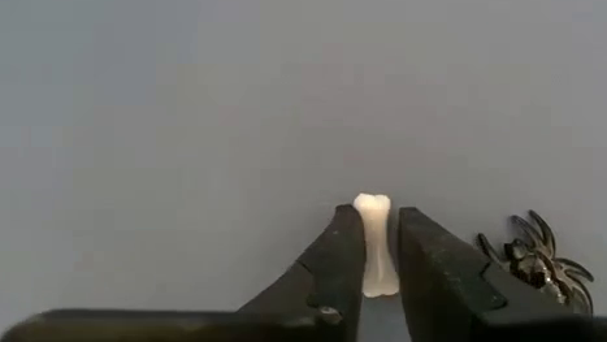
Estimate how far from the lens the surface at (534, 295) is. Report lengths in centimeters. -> 6.2
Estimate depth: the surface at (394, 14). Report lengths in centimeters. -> 10.6
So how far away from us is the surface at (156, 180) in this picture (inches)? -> 4.1
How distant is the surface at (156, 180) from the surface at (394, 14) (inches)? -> 2.9
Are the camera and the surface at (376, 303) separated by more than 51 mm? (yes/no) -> yes
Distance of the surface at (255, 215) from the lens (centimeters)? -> 10.1
